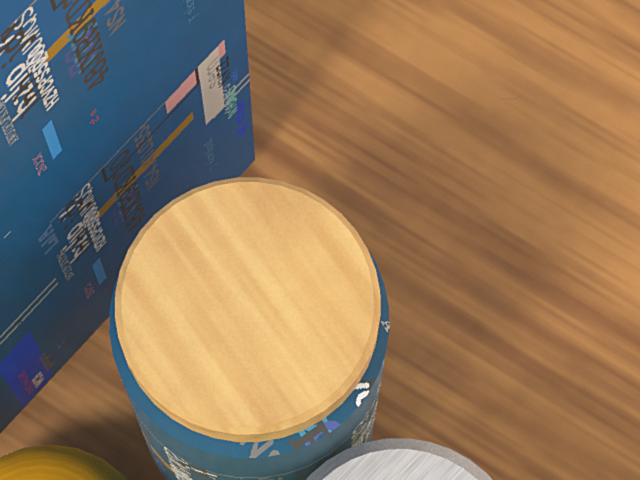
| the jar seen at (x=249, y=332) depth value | 554mm |
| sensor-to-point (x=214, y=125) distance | 654mm |
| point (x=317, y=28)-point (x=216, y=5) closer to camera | point (x=216, y=5) |
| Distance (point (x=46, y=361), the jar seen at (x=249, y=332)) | 149mm |
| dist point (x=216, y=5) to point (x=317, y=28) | 175mm |
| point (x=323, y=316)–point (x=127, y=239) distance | 126mm |
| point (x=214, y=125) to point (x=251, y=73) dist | 88mm |
